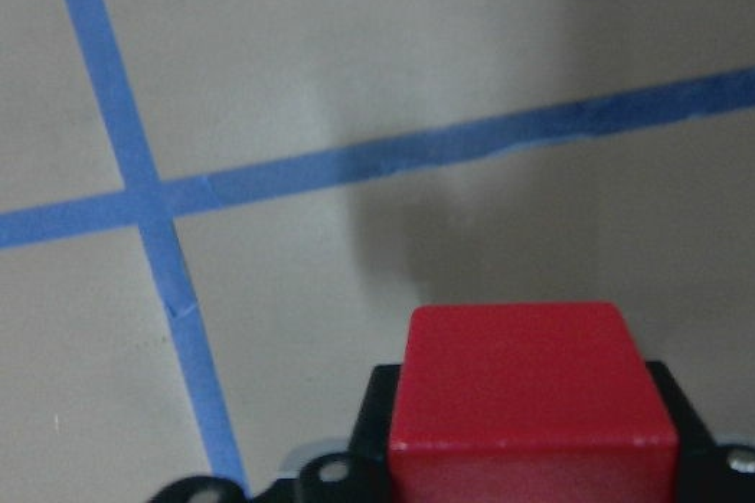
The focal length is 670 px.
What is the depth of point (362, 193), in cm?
17.8
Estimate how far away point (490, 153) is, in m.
0.173
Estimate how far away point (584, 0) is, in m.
0.163
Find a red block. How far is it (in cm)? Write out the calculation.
Pixel: (529, 402)
Edge pixels: (395, 402), (662, 402)
Span in pixels = 662 - 395 = 267 px
Physical span ≈ 4.6 cm
Distance from the camera = focal length × physical span / span in pixels = 670 × 4.6 / 267 = 11.5 cm
